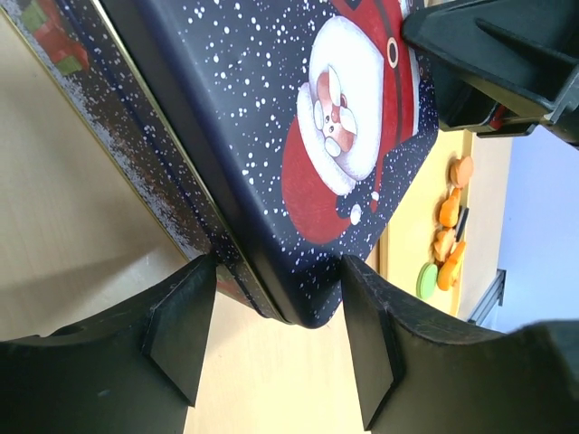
the point at (270, 142) camera range = 0.11 m
the point at (75, 312) depth estimate = 0.14 m
camera range to the point at (150, 420) = 0.08 m
depth of the point at (388, 420) = 0.08 m
sensor-to-point at (191, 186) distance = 0.11 m
